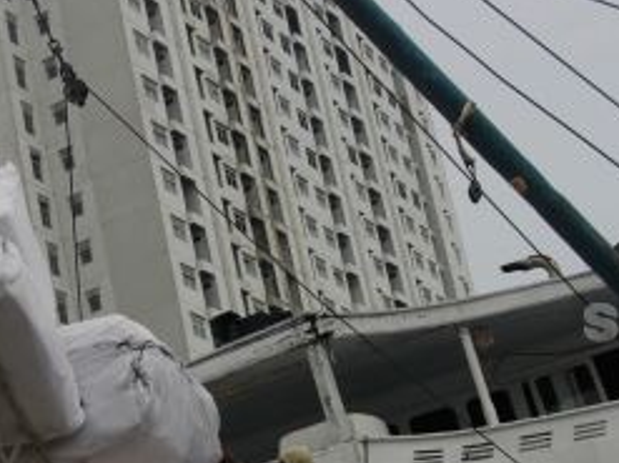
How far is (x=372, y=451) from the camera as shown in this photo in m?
17.4

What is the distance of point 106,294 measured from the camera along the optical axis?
5547 centimetres

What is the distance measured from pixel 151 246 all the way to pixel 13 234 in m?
49.4

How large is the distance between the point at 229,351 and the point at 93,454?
12.5 meters

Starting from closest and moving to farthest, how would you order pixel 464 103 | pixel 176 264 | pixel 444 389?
pixel 464 103 → pixel 444 389 → pixel 176 264

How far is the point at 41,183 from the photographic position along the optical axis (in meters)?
59.6

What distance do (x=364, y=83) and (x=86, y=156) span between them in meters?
22.3

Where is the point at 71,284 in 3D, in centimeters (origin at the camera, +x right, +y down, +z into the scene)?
(-832, 183, 5812)

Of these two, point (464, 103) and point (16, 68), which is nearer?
point (464, 103)

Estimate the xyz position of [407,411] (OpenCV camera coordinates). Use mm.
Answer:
(1325, 2451, 22796)

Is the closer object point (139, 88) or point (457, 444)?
point (457, 444)

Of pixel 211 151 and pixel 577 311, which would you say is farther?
pixel 211 151

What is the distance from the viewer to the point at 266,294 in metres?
60.4

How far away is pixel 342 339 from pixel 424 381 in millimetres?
2946

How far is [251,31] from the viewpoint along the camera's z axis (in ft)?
224

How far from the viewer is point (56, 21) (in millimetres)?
60748

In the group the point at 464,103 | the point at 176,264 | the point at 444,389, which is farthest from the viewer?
the point at 176,264

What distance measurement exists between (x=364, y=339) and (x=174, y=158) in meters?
39.8

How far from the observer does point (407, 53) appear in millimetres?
12511

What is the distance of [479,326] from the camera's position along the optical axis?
20.3m

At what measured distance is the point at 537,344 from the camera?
21.9 metres

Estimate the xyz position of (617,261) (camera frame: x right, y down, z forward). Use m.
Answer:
(2.33, 0.23, 12.93)

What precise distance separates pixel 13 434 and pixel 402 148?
73.8 m
